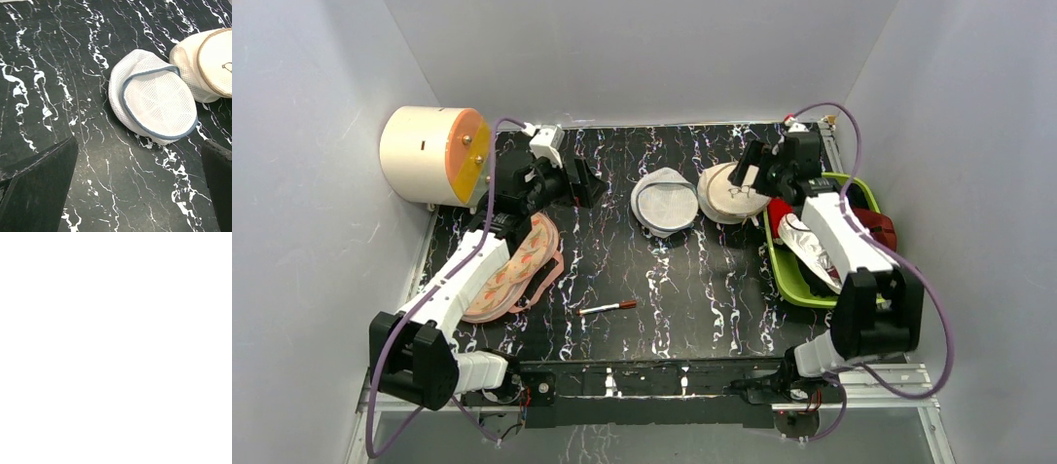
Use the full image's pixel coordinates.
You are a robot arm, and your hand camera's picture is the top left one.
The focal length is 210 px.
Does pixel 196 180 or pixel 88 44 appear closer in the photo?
pixel 196 180

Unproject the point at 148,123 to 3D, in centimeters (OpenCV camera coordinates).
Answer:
(6.1, 1.4, 37.7)

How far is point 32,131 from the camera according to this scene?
36.6 centimetres

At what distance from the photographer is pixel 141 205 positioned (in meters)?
0.363

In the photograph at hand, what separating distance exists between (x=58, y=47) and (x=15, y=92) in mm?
126

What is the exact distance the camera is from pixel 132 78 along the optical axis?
1.326ft

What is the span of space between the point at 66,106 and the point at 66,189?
0.910 feet

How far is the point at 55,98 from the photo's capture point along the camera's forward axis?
15.66 inches

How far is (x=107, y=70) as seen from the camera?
0.447m

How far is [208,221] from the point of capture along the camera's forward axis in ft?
1.245

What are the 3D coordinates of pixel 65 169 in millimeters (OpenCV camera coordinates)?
(-30, 33, 132)

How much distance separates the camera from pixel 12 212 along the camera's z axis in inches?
3.19

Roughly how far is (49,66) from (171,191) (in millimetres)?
335

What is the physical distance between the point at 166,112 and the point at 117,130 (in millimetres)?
102

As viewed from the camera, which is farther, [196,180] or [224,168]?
[196,180]

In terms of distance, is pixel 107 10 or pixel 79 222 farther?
pixel 107 10

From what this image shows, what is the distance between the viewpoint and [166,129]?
38.1 cm
